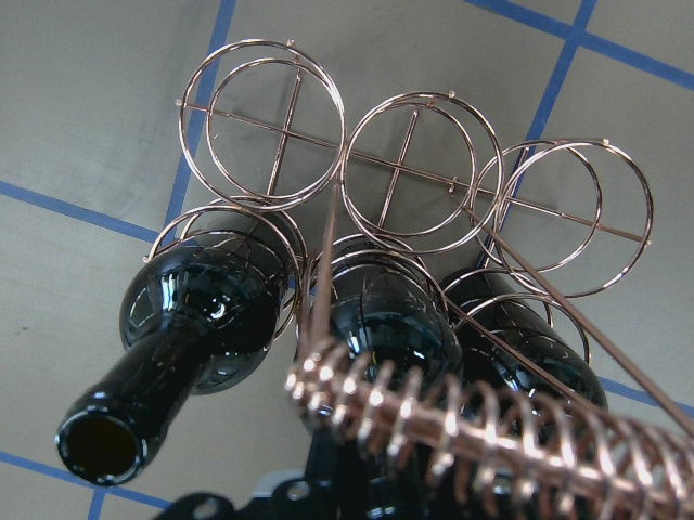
[INFO] lens-to-surface at x=656, y=59 distance: 35.6cm.
[INFO] distance from camera to the surface at x=232, y=456: 43.7cm.
[INFO] measured distance the surface at x=343, y=490 to the surface at x=656, y=59: 38.1cm.
[INFO] true distance the surface at x=416, y=213 to the surface at x=243, y=16: 18.7cm.
[INFO] depth to the surface at x=243, y=16: 35.0cm.
[INFO] the surface at x=648, y=282 distance from viewpoint: 39.7cm.
[INFO] the surface at x=416, y=213 z distance from camera: 38.3cm.
[INFO] the surface at x=90, y=37 camera distance: 35.3cm.
